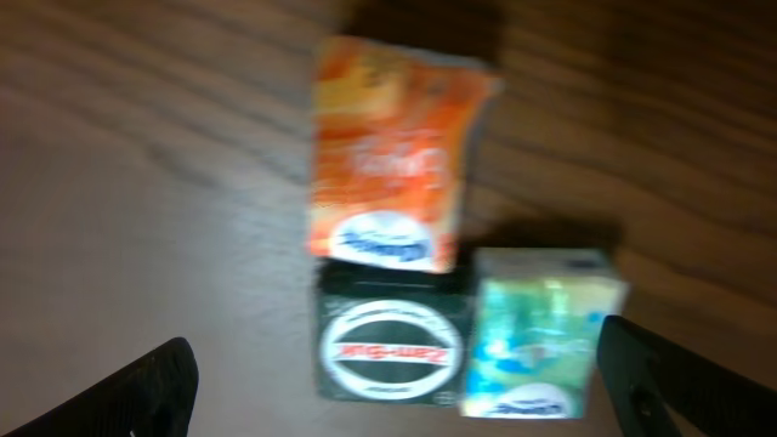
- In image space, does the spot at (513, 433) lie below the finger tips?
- Yes.
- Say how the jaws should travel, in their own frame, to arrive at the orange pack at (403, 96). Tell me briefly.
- 0.5 cm right, 5.5 cm up and 4.6 cm forward in the gripper frame.
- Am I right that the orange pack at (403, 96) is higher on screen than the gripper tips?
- Yes.
